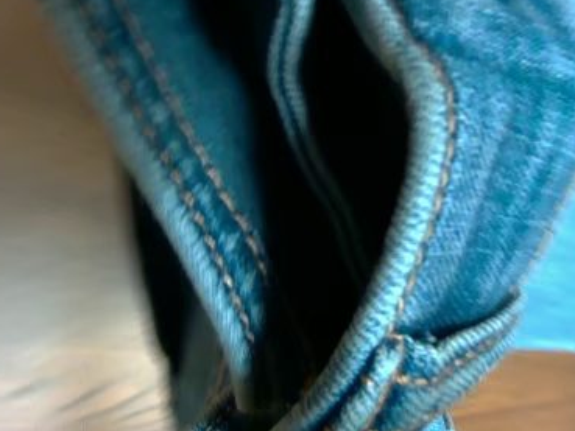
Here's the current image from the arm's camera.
[INFO] camera depth of the spot at pixel (275, 420): 7 centimetres
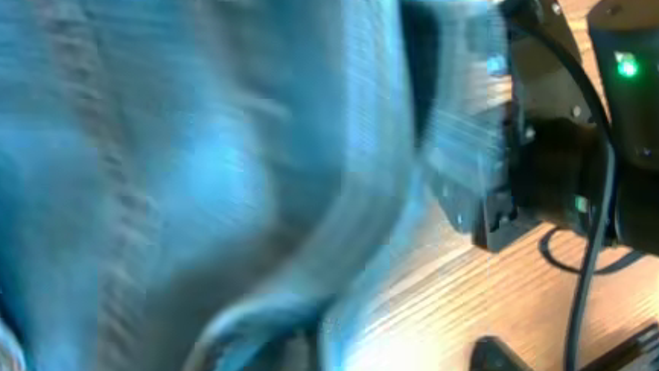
[INFO] camera depth of the spot at pixel (127, 2): 26 centimetres
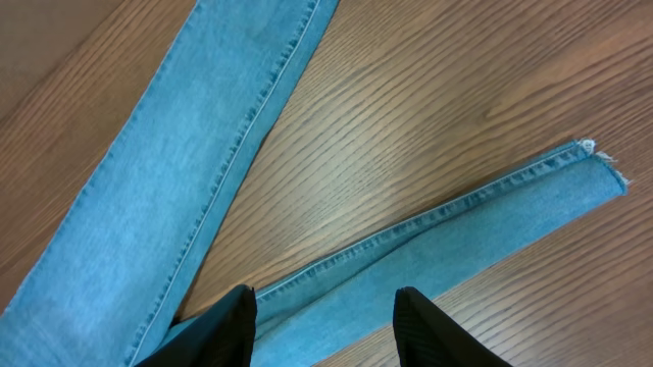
[INFO] camera depth of the spot at pixel (386, 160): 37 centimetres
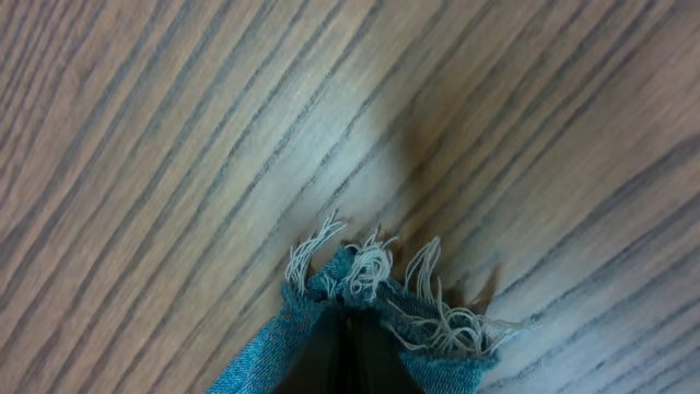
[INFO] camera depth of the spot at pixel (175, 305): 11 centimetres
